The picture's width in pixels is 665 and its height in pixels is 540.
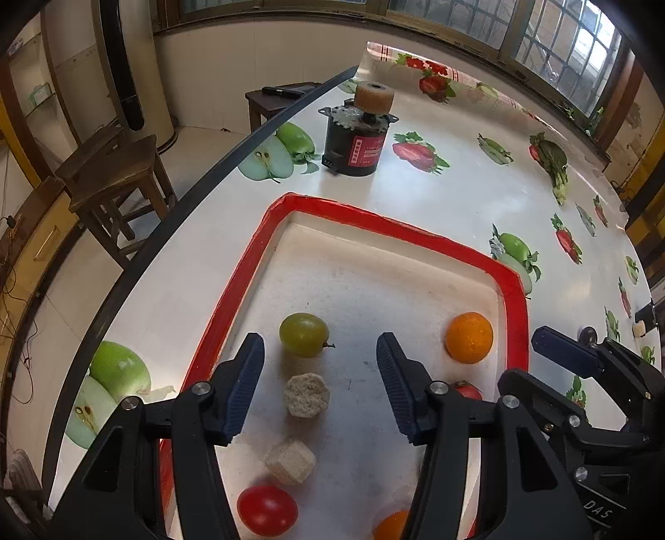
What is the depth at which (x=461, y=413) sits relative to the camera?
0.06 m

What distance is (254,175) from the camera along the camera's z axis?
0.683 feet

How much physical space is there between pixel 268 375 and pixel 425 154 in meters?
0.30

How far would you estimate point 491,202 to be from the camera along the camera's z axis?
0.25 m

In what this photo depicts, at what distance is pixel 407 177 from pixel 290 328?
0.21m

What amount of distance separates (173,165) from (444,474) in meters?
1.78

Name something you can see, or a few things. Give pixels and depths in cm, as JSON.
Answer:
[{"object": "green grape", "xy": [304, 335], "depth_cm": 13.6}, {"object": "red-rimmed tray", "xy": [258, 258], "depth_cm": 16.4}, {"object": "orange", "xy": [469, 337], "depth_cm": 13.9}]

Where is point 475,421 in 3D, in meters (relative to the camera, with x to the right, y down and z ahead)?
(0.052, 0.050, 0.063)

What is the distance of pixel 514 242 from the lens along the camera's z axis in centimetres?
22.3

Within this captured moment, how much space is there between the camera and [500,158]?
318 millimetres

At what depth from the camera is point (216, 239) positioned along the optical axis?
175mm

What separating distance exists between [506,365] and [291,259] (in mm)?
186

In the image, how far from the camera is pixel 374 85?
17.5cm

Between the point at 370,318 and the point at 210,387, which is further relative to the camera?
the point at 370,318

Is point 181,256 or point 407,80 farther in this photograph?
point 407,80

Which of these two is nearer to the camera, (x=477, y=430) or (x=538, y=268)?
(x=477, y=430)

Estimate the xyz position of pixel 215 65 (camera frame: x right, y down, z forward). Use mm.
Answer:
(-626, -1252, 1072)

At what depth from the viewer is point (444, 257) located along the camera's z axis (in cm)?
18.3
